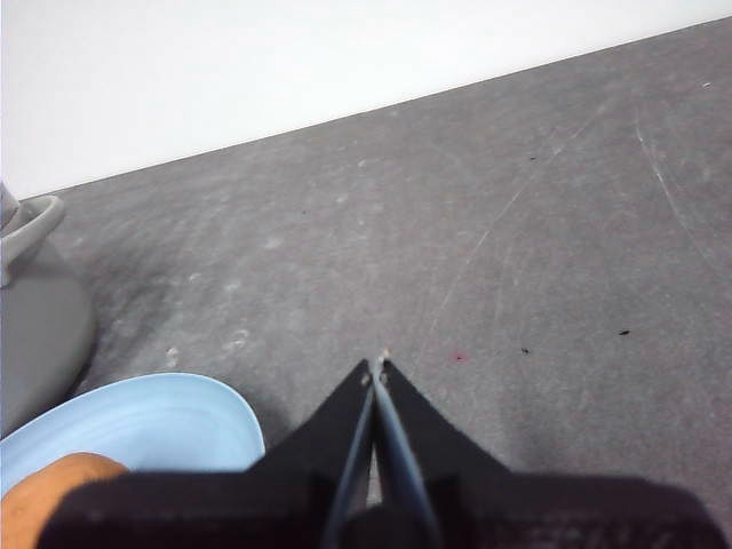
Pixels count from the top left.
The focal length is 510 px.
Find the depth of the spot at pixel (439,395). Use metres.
0.275 metres
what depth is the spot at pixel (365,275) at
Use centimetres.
38.9 centimetres
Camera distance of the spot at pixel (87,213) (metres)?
0.680 metres
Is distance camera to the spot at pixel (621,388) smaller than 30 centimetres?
yes
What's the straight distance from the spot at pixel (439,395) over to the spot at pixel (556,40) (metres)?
0.554 metres
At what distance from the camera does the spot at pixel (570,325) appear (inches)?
11.4 inches
